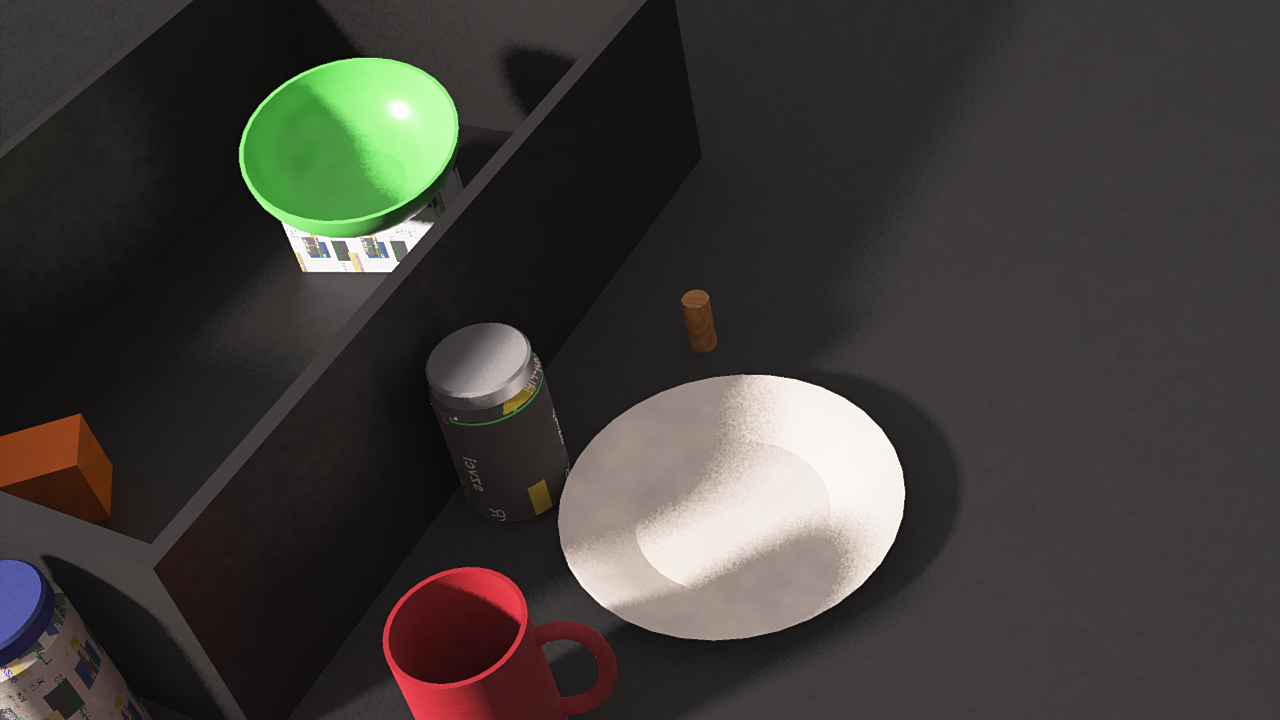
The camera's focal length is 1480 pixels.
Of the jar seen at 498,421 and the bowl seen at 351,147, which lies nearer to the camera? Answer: Of the jar seen at 498,421 and the bowl seen at 351,147, the one in front from the camera's view is the jar.
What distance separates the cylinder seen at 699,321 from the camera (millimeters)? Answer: From where the picture was taken, the cylinder seen at 699,321 is about 1035 millimeters away.
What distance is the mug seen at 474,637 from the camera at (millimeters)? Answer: The camera sees the mug seen at 474,637 at a depth of 832 millimeters.
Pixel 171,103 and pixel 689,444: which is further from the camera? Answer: Between pixel 171,103 and pixel 689,444, the greater distance from the camera belongs to pixel 171,103.
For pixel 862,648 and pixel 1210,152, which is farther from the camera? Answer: Of the two, pixel 862,648 and pixel 1210,152, the farther is pixel 1210,152.
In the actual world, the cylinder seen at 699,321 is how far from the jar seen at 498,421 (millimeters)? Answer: As the crow flies, the cylinder seen at 699,321 to the jar seen at 498,421 is 196 millimeters.
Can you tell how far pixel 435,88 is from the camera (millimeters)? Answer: The distance between the lens and pixel 435,88 is 1111 millimeters.
